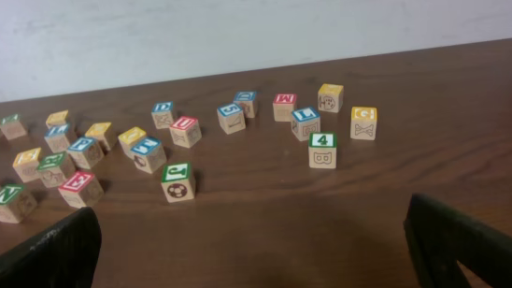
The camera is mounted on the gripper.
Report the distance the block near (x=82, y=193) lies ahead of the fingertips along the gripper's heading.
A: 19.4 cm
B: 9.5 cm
A
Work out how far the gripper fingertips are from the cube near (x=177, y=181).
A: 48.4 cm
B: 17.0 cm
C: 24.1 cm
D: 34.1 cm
C
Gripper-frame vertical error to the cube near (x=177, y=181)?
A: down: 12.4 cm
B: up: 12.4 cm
A
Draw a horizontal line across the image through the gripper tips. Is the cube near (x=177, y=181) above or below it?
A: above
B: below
A
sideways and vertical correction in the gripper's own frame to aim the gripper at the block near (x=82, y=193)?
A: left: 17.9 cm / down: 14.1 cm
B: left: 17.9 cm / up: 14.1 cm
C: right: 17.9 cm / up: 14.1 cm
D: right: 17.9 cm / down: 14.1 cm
A
